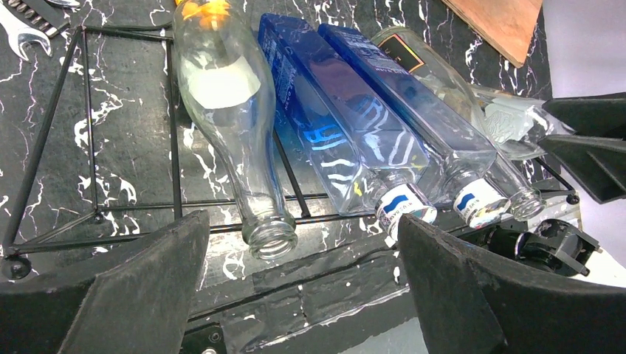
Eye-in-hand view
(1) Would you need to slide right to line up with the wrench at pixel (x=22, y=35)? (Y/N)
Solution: N.
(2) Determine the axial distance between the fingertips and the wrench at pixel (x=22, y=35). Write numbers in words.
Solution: Twenty-three centimetres.
